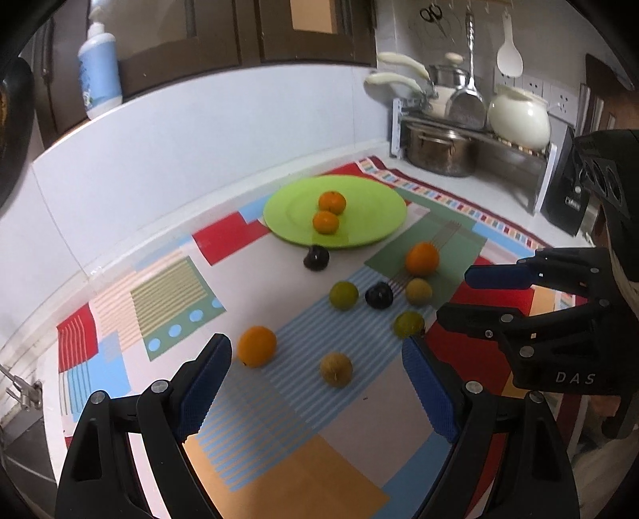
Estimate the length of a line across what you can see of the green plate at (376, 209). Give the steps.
Actual span: about 21.3 cm
Opposite edges: (263, 211), (406, 211)
Apparent span = 406 - 263 = 143 px
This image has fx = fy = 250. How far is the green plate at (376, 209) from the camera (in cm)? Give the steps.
Distance from the camera = focal length * actual span / apparent span = 250 * 21.3 / 143 = 37.2 cm
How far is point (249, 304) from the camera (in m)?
0.255
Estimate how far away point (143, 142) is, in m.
0.231
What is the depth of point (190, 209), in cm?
33.2
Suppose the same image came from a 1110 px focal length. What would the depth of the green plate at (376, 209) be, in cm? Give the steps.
Distance from the camera = focal length * actual span / apparent span = 1110 * 21.3 / 143 = 165.3 cm
